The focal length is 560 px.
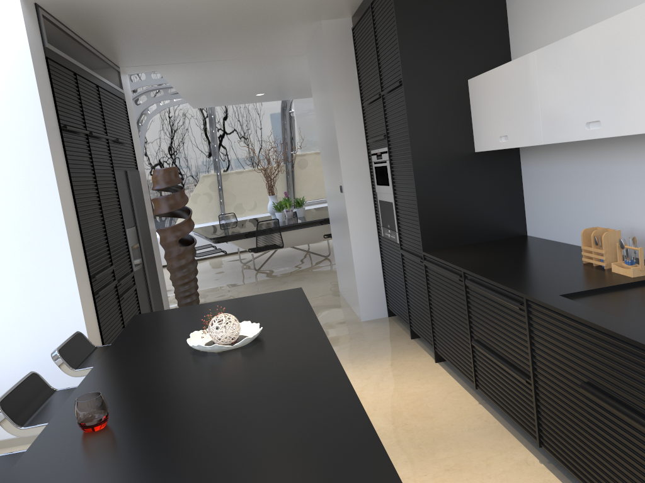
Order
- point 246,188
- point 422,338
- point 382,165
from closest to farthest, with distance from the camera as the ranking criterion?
point 422,338
point 382,165
point 246,188

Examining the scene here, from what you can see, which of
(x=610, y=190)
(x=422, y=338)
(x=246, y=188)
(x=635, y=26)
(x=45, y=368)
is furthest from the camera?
(x=246, y=188)

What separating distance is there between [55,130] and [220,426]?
2.87m

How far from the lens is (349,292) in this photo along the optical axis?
240 inches

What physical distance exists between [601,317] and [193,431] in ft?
5.09

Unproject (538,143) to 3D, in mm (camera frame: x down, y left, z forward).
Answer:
(-559, -1227, 3168)

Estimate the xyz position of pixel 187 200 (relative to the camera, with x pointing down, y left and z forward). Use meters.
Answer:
(-0.53, 1.72, 7.12)

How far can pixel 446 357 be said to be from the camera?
396 centimetres

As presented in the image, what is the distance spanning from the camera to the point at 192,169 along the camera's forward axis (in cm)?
1154

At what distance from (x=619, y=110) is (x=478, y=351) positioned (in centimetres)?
155

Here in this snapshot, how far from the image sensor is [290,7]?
4.63 meters

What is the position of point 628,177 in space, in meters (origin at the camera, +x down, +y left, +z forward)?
(-0.34, -1.63, 2.98)

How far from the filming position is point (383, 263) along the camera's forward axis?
5467 mm

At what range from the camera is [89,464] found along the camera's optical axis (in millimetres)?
1529

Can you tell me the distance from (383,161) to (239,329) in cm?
273

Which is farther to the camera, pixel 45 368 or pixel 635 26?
pixel 45 368

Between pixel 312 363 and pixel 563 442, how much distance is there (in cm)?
126

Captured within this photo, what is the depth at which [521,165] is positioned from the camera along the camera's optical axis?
13.5ft

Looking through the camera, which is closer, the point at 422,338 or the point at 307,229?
the point at 422,338

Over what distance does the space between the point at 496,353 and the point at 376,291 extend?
251cm

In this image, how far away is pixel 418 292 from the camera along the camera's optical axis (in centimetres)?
440

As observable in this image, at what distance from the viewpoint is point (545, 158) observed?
3.77 meters

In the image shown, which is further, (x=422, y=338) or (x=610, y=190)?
(x=422, y=338)
